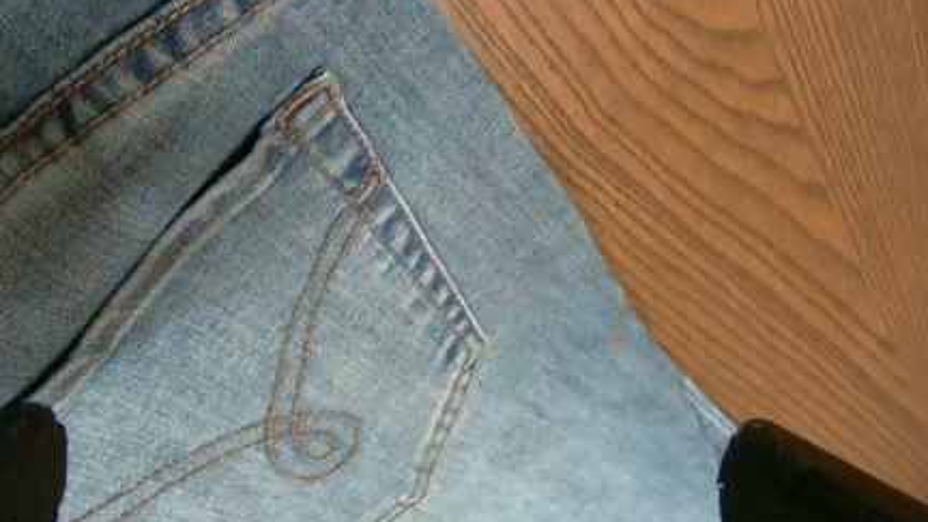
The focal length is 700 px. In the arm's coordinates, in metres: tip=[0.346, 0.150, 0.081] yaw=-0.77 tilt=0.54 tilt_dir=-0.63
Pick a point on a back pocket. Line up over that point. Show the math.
Back pocket: pixel (254, 389)
Spot straight below the gripper: (199, 213)
Offset right in the picture ≈ 0.010 m
Offset up in the picture ≈ -0.055 m
Picture right, in the arm's axes = (cos(yaw), sin(yaw)) = (cos(-0.77), sin(-0.77)) = (0.718, -0.696)
Picture up, in the arm's axes = (-sin(yaw), cos(yaw)) = (0.696, 0.718)
Move = offset right × picture right + offset up × picture up = 0.010 × (0.718, -0.696) + (-0.055) × (0.696, 0.718) = (-0.031, -0.046) m
Goal = tip + move = (0.346, 0.150) + (-0.031, -0.046) = (0.315, 0.104) m
Length of the move = √((-0.031)² + (-0.046)²) = 0.055 m
Lined up already (within 0.02 m)? 0.055 ≥ 0.02, so no
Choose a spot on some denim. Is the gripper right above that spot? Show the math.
Denim: pixel (129, 181)
Spot straight below the gripper: (199, 213)
Offset right in the picture ≈ -0.014 m
Offset up in the picture ≈ 0.012 m
Picture right, in the arm's axes = (cos(yaw), sin(yaw)) = (cos(-0.77), sin(-0.77)) = (0.718, -0.696)
Picture up, in the arm's axes = (-sin(yaw), cos(yaw)) = (0.696, 0.718)
Move = offset right × picture right + offset up × picture up = -0.014 × (0.718, -0.696) + 0.012 × (0.696, 0.718) = (-0.002, 0.018) m
Goal = tip + move = (0.346, 0.150) + (-0.002, 0.018) = (0.344, 0.168) m
Length of the move = √((-0.002)² + 0.018²) = 0.018 m
Lined up (within 0.02 m)? 0.018 < 0.02, so yes
